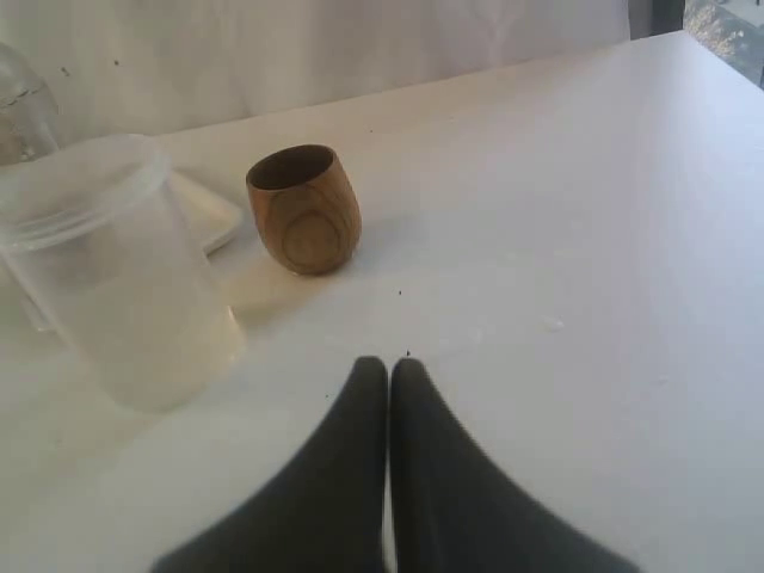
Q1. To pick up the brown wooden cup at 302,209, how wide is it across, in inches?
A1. 3.1

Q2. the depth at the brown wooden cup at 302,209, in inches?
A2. 16.7

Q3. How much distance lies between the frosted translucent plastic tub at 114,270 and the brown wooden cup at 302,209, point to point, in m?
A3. 0.139

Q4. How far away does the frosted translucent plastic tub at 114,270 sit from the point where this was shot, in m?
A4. 0.328

